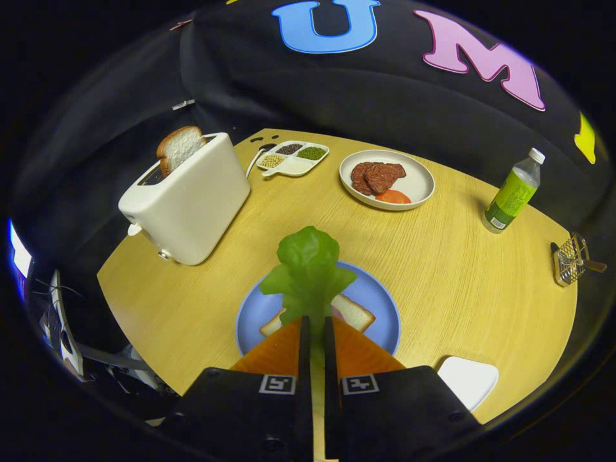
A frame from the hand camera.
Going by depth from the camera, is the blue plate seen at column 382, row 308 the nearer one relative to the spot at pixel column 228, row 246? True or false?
true
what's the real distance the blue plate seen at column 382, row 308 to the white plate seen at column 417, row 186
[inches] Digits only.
11.9
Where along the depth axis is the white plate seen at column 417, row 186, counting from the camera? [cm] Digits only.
39.1
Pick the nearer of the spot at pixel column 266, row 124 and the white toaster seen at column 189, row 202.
white toaster seen at column 189, row 202
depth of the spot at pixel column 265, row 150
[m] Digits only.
0.560
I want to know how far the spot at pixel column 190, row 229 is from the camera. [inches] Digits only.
11.1
